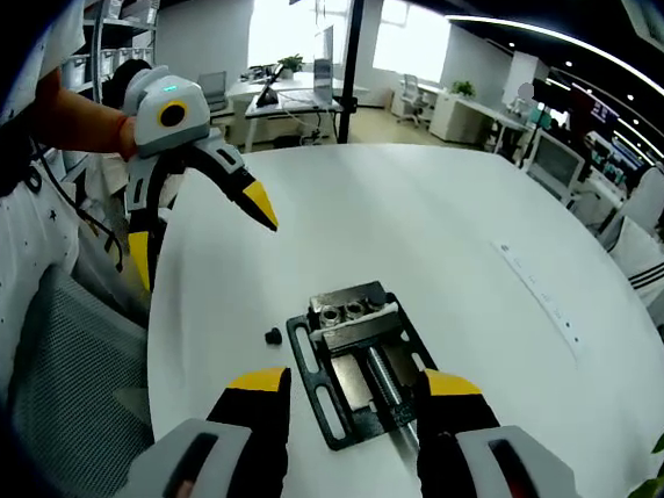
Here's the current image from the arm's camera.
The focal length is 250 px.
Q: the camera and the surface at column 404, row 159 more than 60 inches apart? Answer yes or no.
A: no
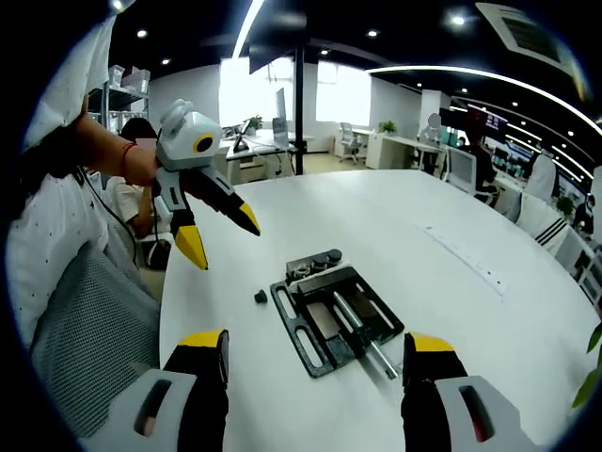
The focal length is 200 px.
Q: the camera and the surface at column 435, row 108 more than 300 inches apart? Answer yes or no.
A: no
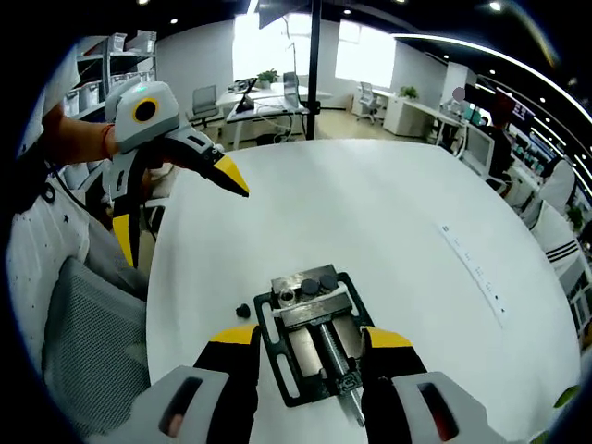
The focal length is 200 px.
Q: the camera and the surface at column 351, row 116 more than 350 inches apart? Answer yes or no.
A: no
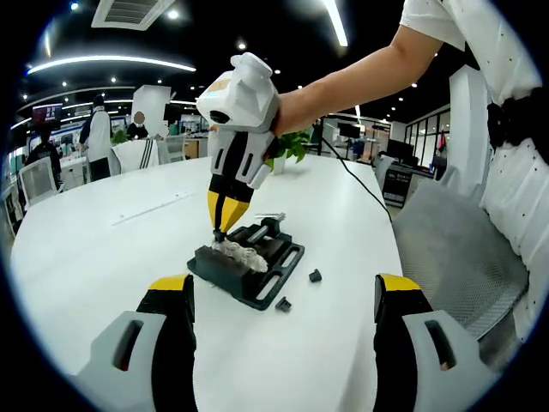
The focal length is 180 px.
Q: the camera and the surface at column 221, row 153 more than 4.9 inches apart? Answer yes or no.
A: yes
